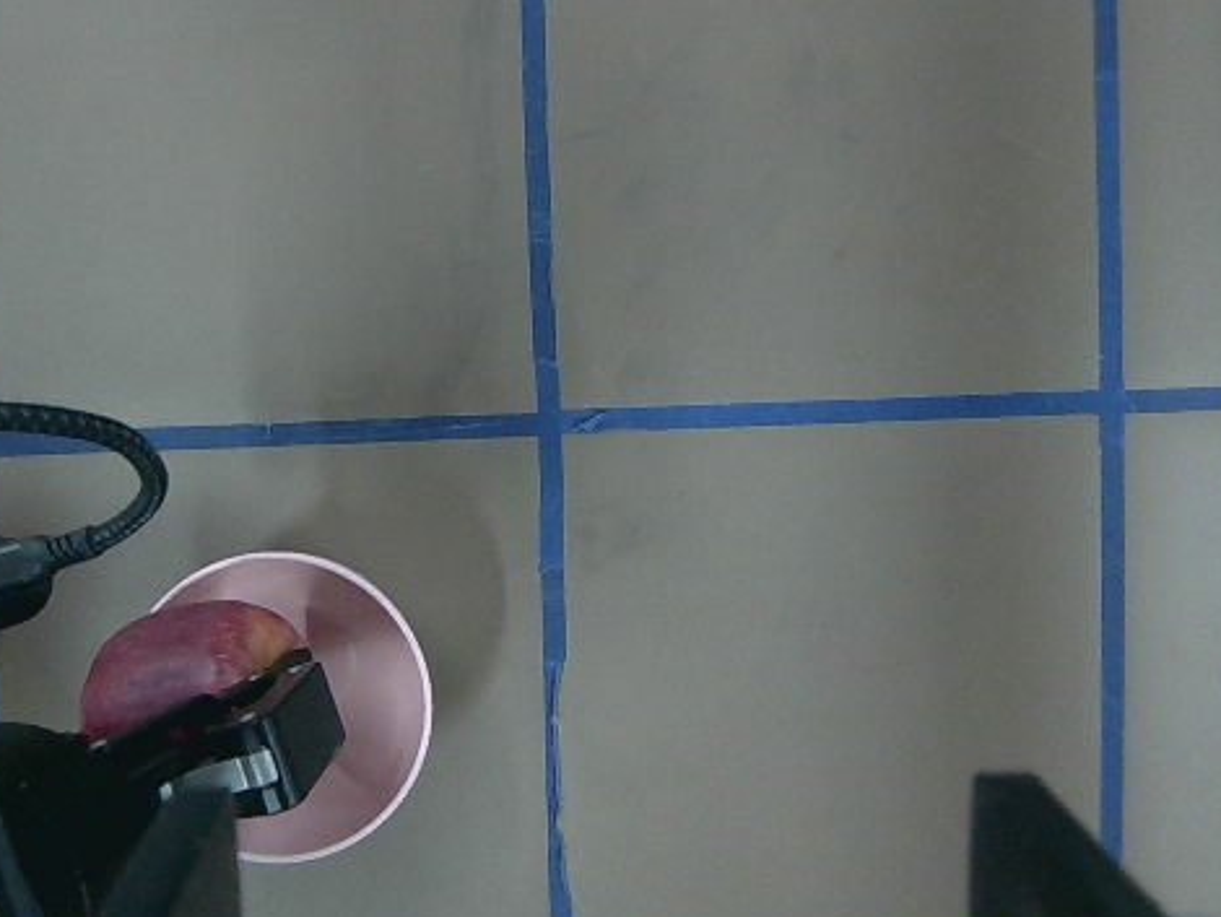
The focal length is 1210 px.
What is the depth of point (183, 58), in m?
0.498
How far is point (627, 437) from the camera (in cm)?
50.7
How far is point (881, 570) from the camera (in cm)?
51.0
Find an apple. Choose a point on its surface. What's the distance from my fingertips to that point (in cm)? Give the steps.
Where the fingertips would meet: pixel (597, 809), depth ≈ 16.0 cm
Apple: pixel (193, 650), depth ≈ 36.4 cm
Ahead = object depth − fingertip depth = 36.4 − 16.0 = 20.4 cm
Right of the fingertips ≈ -10.6 cm
Down from the fingertips ≈ 2.5 cm
Total distance = √(ahead² + right² + down²) = √(20.4² + (-10.6)² + 2.5²) = 23.1 cm
